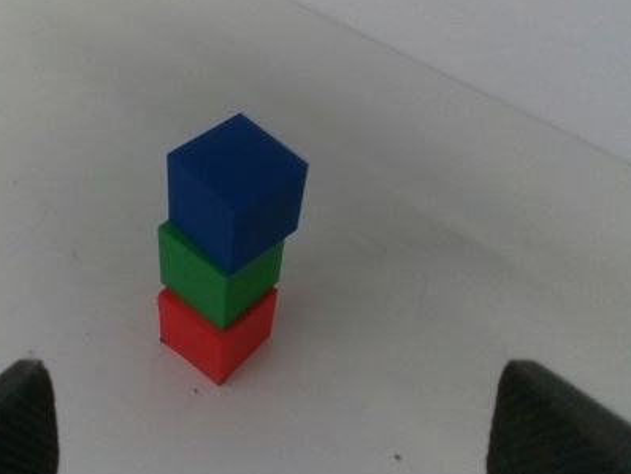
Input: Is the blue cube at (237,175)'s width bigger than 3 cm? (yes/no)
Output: Yes.
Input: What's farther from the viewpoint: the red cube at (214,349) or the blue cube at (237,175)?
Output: Looks like the red cube.
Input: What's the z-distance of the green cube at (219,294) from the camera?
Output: Roughly 36.8 cm from the viewpoint.
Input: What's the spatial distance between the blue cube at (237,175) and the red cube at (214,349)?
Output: They're about 12.1 cm apart.
